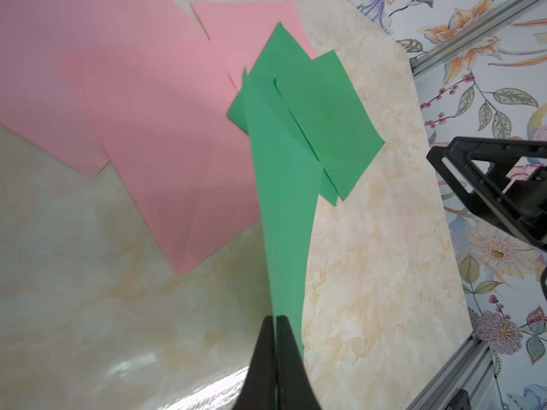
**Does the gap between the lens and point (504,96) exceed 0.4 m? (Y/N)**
Y

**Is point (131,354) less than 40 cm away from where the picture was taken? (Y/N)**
Y

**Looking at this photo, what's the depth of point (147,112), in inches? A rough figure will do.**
~8 in

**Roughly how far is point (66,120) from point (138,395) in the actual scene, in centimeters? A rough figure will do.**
~19 cm

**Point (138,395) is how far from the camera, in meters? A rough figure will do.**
~0.17 m

